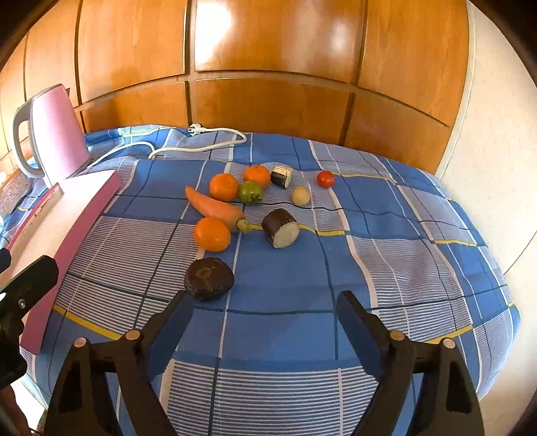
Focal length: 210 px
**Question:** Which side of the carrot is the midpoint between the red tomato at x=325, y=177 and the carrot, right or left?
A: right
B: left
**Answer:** A

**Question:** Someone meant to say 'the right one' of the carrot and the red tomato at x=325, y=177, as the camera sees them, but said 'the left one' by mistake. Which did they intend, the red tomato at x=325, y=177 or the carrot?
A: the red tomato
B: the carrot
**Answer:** A

